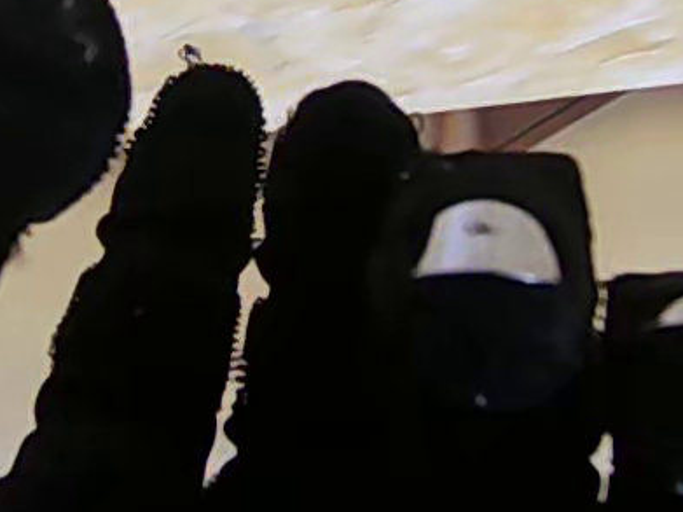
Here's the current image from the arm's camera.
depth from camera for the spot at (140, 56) 41.1 centimetres
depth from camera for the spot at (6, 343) 51.1 centimetres
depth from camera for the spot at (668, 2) 39.4 centimetres
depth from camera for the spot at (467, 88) 46.0 centimetres
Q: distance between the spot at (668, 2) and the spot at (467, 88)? 10.0 centimetres
